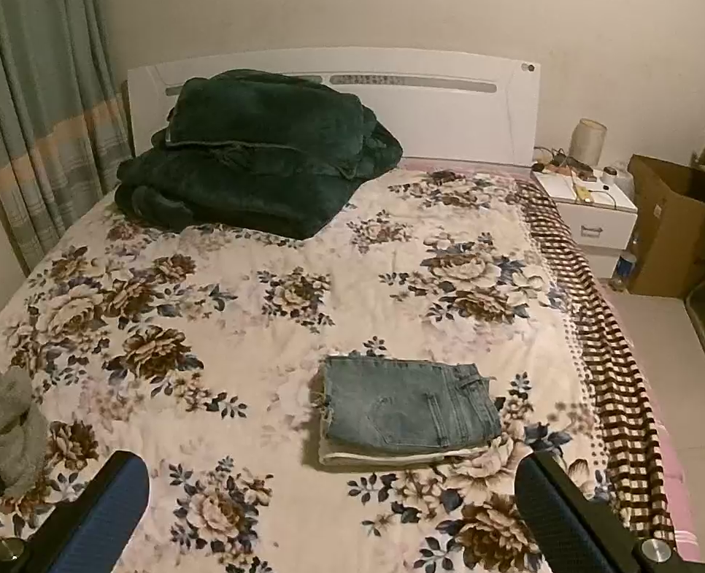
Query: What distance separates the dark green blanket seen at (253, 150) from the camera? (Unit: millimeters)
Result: Depth: 1558 mm.
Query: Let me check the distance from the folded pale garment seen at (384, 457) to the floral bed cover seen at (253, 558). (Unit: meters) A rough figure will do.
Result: Best guess: 0.31 m.
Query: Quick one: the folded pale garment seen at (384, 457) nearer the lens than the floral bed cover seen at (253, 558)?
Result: No.
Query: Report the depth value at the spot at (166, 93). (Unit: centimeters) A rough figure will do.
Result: Depth: 200 cm.
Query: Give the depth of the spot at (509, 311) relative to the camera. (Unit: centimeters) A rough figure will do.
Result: I'd estimate 120 cm.
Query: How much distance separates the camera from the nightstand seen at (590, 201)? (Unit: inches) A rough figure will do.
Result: The camera is 75 in from the nightstand seen at (590, 201).
